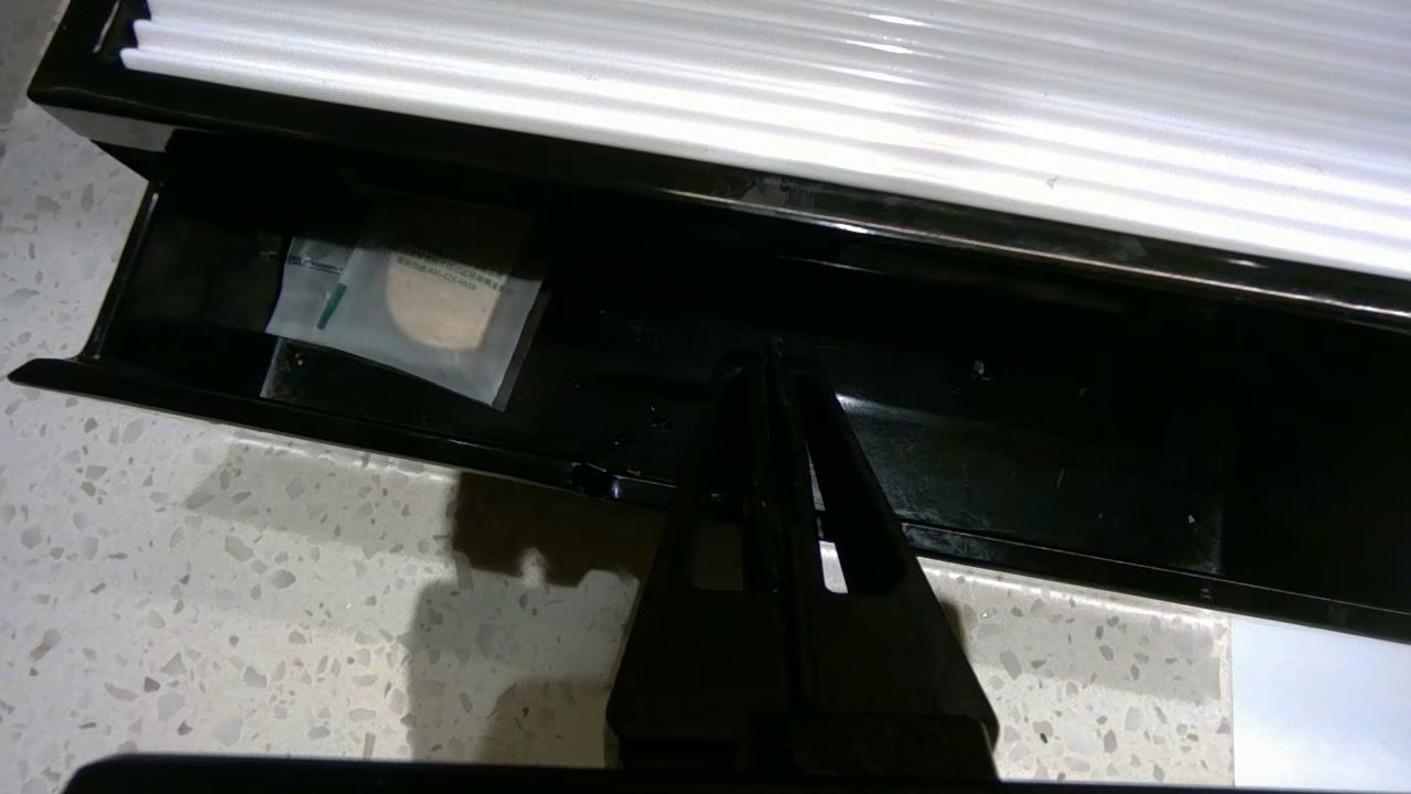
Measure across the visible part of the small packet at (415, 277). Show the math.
Actual span ≈ 3.7 cm
Edge pixels: (351, 254), (530, 319)
Span in pixels = √((530 − 351)² + (319 − 254)²) = 190 px
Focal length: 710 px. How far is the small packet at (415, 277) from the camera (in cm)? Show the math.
Depth = focal length × actual span / span in pixels = 710 × 3.7 / 190 = 13.8 cm
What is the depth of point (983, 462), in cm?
14.2
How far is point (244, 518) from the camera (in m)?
0.15
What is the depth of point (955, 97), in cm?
9.8
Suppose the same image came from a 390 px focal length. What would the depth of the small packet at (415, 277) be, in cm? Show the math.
Depth = focal length × actual span / span in pixels = 390 × 3.7 / 190 = 7.6 cm
